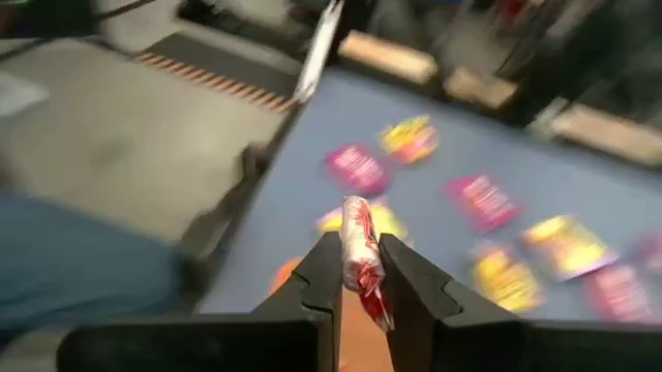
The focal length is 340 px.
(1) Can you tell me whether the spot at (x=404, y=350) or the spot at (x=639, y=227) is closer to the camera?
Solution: spot at (x=404, y=350)
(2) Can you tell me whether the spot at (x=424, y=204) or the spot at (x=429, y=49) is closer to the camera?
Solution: spot at (x=424, y=204)
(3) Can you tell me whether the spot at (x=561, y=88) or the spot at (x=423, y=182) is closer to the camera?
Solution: spot at (x=423, y=182)
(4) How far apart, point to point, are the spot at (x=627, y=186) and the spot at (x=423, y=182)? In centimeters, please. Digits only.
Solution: 38.0
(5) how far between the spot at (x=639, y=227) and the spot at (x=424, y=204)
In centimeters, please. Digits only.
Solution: 33.8
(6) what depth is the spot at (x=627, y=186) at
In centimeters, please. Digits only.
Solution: 54.4
